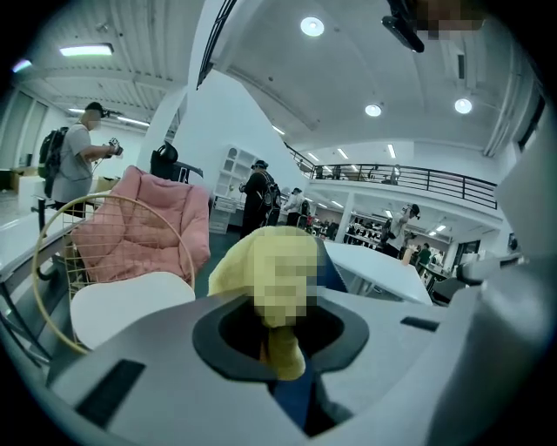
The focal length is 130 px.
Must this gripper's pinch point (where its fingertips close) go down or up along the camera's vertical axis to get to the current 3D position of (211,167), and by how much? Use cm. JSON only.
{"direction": "up", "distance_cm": 114.2}

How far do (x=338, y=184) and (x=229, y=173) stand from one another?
4.509 meters

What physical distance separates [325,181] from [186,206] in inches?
232.80

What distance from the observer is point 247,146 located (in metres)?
2.748

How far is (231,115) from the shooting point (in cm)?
232.5

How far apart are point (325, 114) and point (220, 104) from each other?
16.652ft

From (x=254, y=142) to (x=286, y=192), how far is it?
171.3 centimetres

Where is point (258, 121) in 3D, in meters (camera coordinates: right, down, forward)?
(-0.469, -2.426, 2.731)

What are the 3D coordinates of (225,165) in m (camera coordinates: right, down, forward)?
(-1.085, -1.184, 2.545)

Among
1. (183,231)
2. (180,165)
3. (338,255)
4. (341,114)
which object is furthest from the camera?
(341,114)

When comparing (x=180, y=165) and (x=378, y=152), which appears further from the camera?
(x=378, y=152)

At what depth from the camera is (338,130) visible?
5.259 metres

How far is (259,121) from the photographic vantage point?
2.760 metres

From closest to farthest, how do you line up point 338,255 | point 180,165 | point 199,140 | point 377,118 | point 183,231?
point 338,255
point 183,231
point 180,165
point 199,140
point 377,118

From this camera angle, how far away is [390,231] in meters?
2.012

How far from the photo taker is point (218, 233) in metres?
2.514

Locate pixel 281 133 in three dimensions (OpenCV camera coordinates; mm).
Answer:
(265, -5504, 7371)

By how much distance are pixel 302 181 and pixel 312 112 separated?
13.041 ft

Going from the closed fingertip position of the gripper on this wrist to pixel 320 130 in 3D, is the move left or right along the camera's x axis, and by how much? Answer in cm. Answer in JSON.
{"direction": "right", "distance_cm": 228.4}

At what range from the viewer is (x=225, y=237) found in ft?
8.063

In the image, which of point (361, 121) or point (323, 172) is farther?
point (323, 172)

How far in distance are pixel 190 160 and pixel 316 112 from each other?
5990mm

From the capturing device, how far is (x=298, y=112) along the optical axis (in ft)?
17.523

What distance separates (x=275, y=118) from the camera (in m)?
6.059

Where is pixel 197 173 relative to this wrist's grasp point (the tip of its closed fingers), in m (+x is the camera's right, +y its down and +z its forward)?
(-1.049, -0.669, 1.389)

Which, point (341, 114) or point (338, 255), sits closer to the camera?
point (338, 255)

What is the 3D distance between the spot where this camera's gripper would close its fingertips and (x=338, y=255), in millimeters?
460
